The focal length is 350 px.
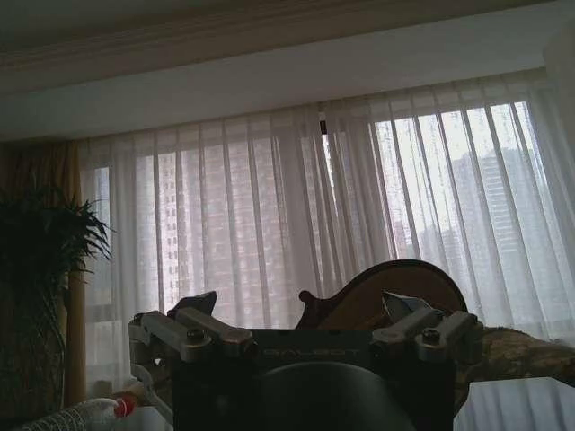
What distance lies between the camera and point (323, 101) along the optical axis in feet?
8.704

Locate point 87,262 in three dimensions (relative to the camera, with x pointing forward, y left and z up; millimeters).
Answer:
(2597, 1460, -333)

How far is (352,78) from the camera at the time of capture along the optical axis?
2.202 metres

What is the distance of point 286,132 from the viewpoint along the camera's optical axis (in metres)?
2.626

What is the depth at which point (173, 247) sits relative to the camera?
8.381 feet

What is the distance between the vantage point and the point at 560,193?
7.639ft

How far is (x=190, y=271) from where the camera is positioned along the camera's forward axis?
2507 mm

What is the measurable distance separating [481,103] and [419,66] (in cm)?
69.7

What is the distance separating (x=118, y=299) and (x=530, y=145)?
3114 mm

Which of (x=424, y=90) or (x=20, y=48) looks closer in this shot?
(x=20, y=48)

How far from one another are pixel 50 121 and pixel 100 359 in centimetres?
167.7

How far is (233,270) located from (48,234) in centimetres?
112.4

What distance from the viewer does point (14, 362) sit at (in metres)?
1.844

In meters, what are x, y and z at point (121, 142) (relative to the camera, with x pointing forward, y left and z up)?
(2.774, 1.286, 0.601)

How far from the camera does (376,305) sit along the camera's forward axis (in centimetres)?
169.6

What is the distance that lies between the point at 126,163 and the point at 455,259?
8.213 ft

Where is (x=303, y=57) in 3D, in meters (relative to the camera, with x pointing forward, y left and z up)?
(1.921, -0.105, 0.879)

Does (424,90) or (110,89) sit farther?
(424,90)

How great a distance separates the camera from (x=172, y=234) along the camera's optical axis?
8.446 ft

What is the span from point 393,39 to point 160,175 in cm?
183.7

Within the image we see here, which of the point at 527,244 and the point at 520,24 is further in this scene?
the point at 527,244
